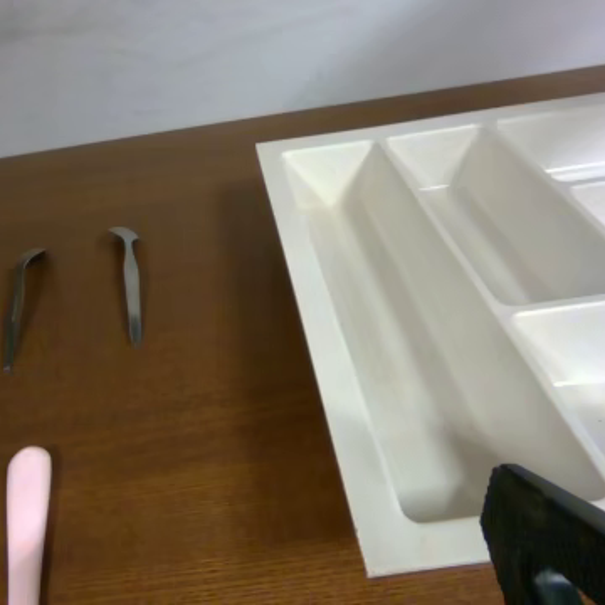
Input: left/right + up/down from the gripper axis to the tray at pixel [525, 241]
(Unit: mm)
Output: Right: 193 mm, down: 48 mm.
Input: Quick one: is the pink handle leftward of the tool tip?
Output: Yes.
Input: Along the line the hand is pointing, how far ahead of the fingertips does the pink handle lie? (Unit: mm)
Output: Approx. 138 mm.
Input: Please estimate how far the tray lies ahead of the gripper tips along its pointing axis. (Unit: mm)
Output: Approx. 268 mm.
